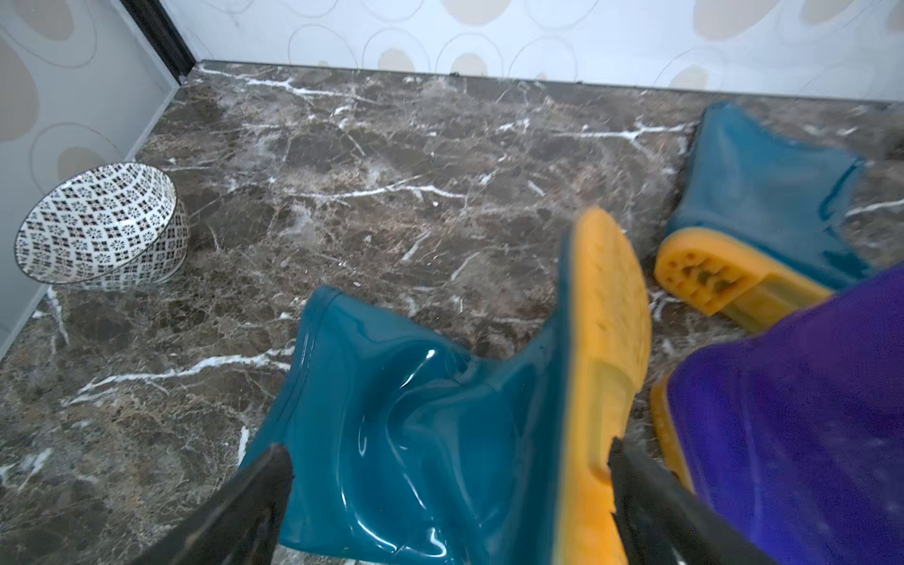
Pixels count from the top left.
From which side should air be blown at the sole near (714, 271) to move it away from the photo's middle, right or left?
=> left
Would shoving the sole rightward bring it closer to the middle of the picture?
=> no
